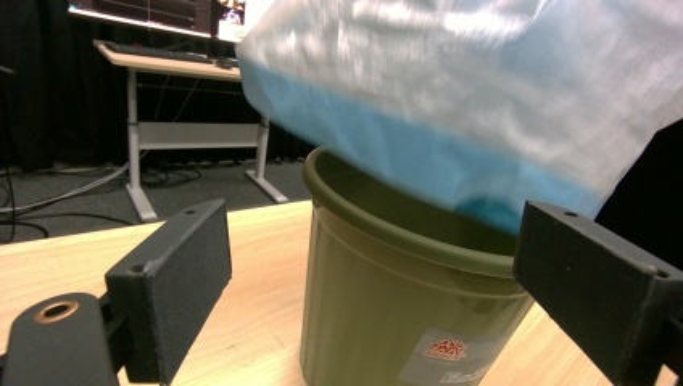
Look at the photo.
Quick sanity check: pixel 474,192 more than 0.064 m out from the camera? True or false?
True

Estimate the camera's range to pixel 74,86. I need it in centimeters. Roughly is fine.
Approximately 183 cm.

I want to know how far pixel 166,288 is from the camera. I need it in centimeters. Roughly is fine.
7 cm from the camera.

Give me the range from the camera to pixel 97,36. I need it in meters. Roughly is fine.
Estimated at 1.76 m.

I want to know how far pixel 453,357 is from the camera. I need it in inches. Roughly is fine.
Roughly 9 in from the viewpoint.

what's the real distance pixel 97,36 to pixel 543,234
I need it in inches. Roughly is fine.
Roughly 89 in.

